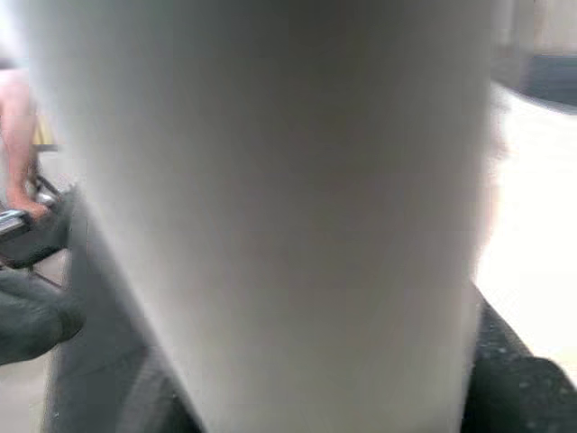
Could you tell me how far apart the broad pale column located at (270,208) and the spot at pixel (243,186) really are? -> Approx. 0.4 centimetres.
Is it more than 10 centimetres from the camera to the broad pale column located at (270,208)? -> No.
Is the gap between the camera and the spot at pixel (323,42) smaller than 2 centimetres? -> No.
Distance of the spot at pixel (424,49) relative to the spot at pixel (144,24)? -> Approx. 2.7 centimetres.
